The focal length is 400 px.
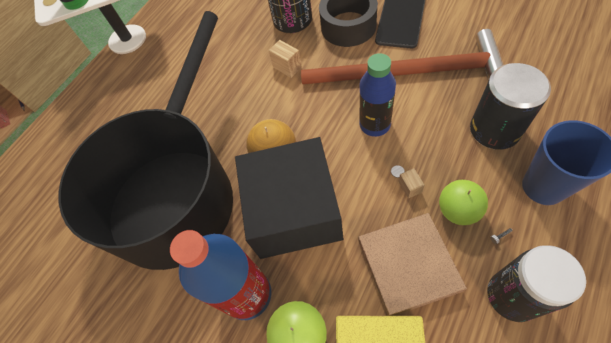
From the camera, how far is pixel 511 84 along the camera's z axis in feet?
1.67

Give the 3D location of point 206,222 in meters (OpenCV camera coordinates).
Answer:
(-0.130, 0.068, 0.520)

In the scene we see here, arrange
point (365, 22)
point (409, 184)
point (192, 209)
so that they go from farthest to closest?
point (365, 22), point (409, 184), point (192, 209)

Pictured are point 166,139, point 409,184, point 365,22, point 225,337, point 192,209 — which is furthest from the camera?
point 365,22

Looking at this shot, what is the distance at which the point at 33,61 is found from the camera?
5.529ft

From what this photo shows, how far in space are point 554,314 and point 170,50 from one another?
0.75 meters

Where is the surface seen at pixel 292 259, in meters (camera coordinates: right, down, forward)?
(-0.018, 0.122, 0.547)

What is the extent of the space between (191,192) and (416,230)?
13.26 inches

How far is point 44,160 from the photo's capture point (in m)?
0.68

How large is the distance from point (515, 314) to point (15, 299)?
2.176 ft

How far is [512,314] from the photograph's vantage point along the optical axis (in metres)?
0.45

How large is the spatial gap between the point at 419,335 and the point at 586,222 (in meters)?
0.28

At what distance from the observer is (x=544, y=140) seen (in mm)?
474

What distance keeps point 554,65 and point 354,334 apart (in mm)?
538

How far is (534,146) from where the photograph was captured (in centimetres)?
58.5

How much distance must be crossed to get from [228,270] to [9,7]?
5.679 ft

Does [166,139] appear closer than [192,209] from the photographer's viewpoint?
No

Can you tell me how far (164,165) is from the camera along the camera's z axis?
25.19 inches

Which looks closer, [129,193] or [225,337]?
[225,337]

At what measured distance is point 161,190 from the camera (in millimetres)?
619

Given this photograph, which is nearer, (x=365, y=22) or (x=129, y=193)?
(x=129, y=193)

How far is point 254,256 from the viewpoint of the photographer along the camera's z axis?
1.822ft

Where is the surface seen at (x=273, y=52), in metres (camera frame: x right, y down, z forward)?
(-0.055, -0.203, 0.675)
